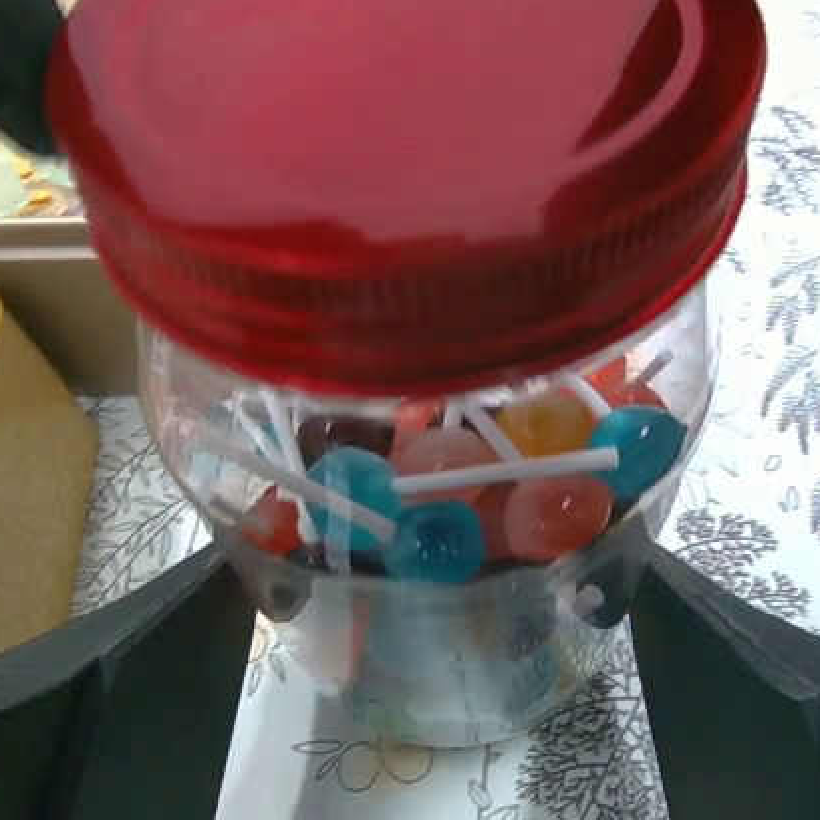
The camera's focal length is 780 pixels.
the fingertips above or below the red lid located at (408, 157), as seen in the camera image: below
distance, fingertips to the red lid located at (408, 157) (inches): 4.0
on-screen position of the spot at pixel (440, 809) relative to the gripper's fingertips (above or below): below
